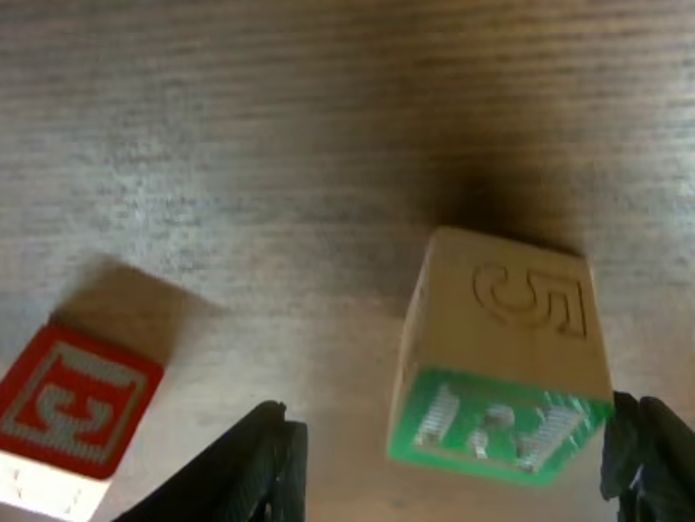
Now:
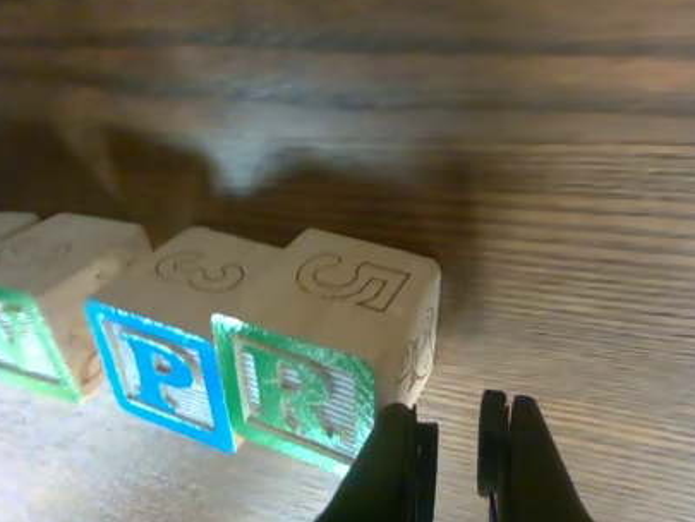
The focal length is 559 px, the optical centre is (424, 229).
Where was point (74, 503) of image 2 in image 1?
out of view
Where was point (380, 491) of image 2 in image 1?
on the gripper
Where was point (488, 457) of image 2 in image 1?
on the gripper
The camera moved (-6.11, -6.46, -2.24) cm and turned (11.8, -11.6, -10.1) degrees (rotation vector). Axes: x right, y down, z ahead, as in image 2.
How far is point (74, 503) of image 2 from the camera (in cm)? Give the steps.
Same point in image 1: out of view, so can't triangulate
Estimated depth: about 23.1 cm
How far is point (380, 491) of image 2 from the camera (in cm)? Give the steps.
Same point in image 1: it moves with the camera, so can't triangulate
Estimated depth: about 6.2 cm
